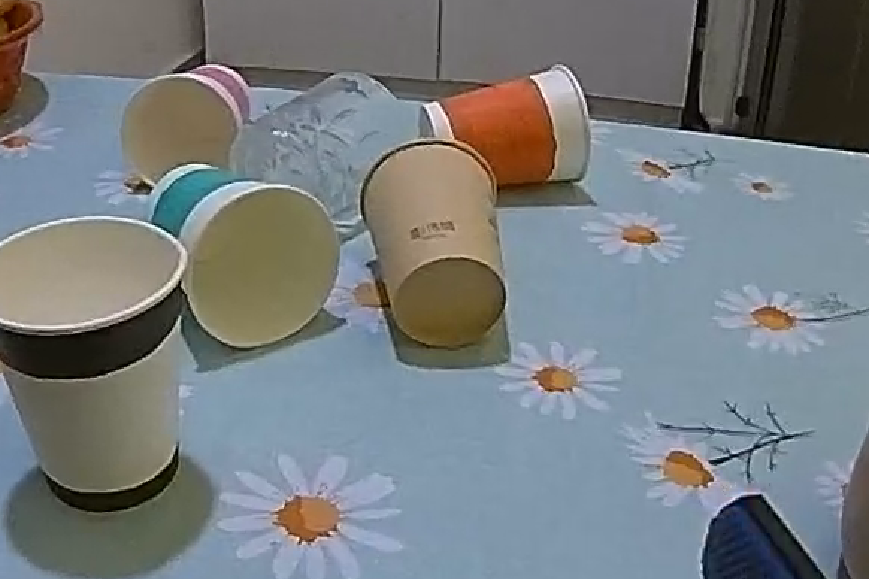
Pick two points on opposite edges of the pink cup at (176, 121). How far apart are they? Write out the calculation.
Physical size ≈ 8.1 cm
Endpoints: (122, 132), (252, 107)
Size in pixels = √((252 - 122)² + (132 - 107)²) = 132 px
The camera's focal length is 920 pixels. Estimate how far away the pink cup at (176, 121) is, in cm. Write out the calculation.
Distance = focal length · physical size / size in pixels = 920 · 8.1 / 132 = 56.5 cm
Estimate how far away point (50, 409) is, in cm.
29.8
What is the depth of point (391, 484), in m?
0.34
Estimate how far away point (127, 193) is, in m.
0.56
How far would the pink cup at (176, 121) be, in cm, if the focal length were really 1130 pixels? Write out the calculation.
Distance = focal length · physical size / size in pixels = 1130 · 8.1 / 132 = 69.3 cm
